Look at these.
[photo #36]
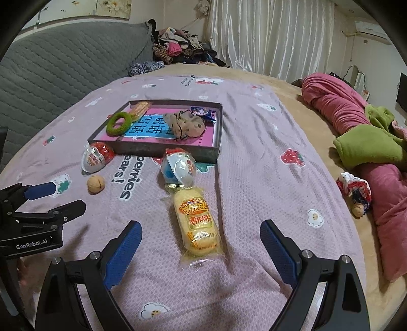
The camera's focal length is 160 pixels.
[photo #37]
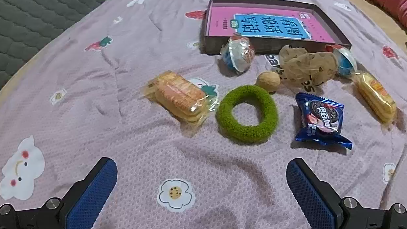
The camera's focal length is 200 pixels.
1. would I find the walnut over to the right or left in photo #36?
left
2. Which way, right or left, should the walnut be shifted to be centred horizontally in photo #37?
left
